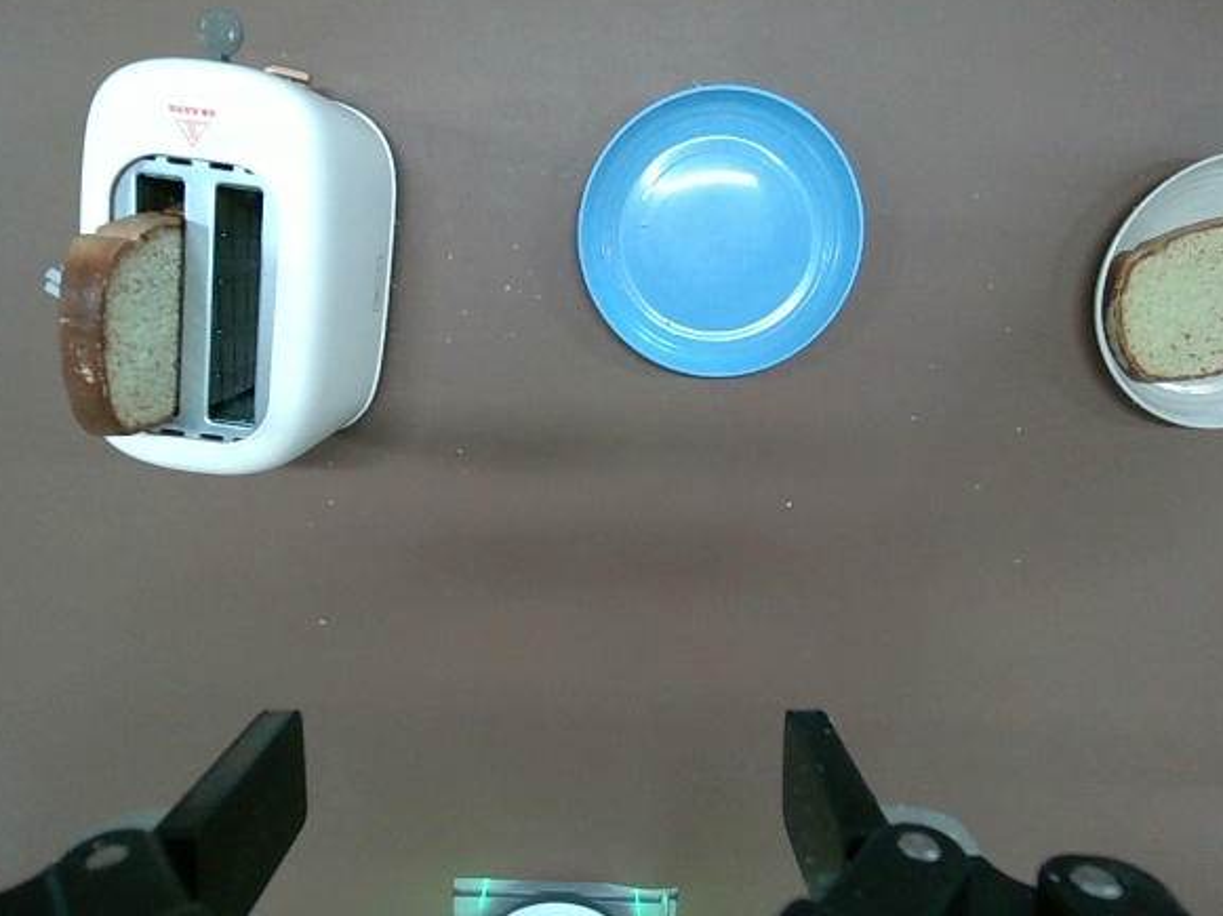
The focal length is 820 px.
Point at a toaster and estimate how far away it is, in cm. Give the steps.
Pixel: (281, 173)
Endpoints: (237, 66), (237, 472)
Apparent span = 472 − 66 = 406 px
Actual span ≈ 21.6 cm
Distance from the camera = focal length × actual span / apparent span = 820 × 21.6 / 406 = 43.6 cm
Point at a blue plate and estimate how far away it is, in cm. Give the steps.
Pixel: (720, 222)
Endpoints: (720, 87), (720, 375)
Apparent span = 375 − 87 = 288 px
Actual span ≈ 19.7 cm
Distance from the camera = focal length × actual span / apparent span = 820 × 19.7 / 288 = 56.1 cm
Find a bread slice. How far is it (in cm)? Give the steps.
Pixel: (121, 285)
Endpoints: (121, 220), (121, 432)
Apparent span = 432 − 220 = 212 px
Actual span ≈ 10.3 cm
Distance from the camera = focal length × actual span / apparent span = 820 × 10.3 / 212 = 39.8 cm
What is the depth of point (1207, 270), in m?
0.57
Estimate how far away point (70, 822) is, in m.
0.69
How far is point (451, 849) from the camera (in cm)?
69.7
